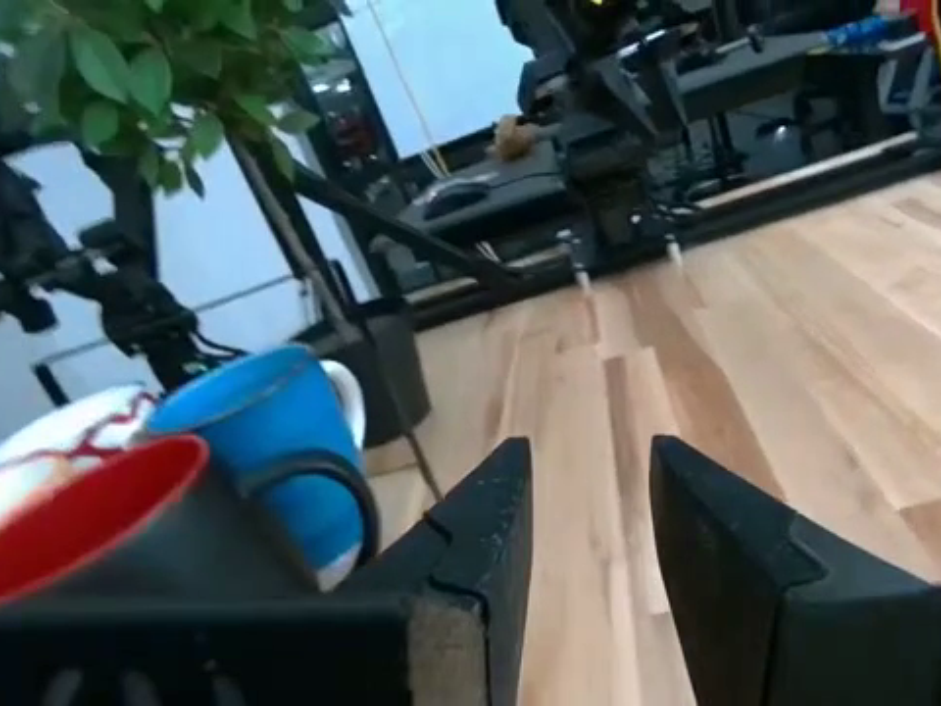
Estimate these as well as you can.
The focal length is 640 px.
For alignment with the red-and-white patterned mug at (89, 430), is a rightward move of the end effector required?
nope

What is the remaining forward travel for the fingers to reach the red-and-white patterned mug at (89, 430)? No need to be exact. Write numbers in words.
twenty centimetres

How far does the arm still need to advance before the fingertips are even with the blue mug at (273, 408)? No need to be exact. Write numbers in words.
seventeen centimetres

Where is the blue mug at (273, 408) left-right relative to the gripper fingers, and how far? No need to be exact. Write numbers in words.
left thirteen centimetres

